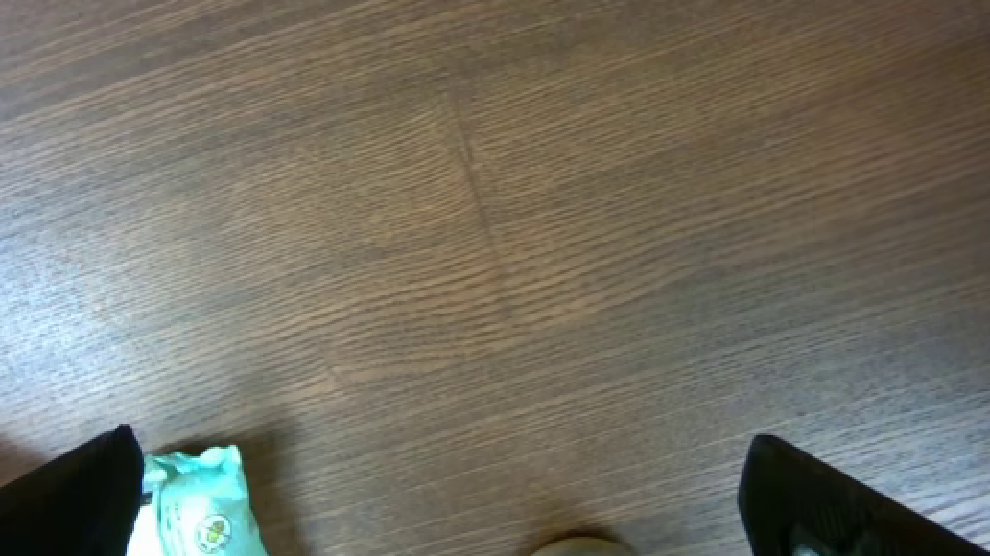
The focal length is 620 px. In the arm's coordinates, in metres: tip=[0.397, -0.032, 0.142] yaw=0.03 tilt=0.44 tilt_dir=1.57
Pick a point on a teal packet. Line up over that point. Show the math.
Teal packet: at (213, 553)
Going straight down, the gripper lands at: (437, 330)
Offset right in the image ≈ -0.077 m
Offset up in the image ≈ -0.075 m
Image right, in the arm's axes = (cos(yaw), sin(yaw)) = (cos(0.03), sin(0.03)) = (1.000, 0.030)
Image up, in the arm's axes = (-sin(yaw), cos(yaw)) = (-0.030, 1.000)
Move = offset right · image right + offset up · image up = -0.077 · (1.000, 0.030) + (-0.075) · (-0.030, 1.000) = (-0.075, -0.077) m
Target = tip + move = (0.397, -0.032) + (-0.075, -0.077) = (0.322, -0.109) m
Distance to move = √((-0.075)² + (-0.077)²) = 0.107 m
Lined up before moving (within 0.02 m)? 0.107 ≥ 0.02, so no
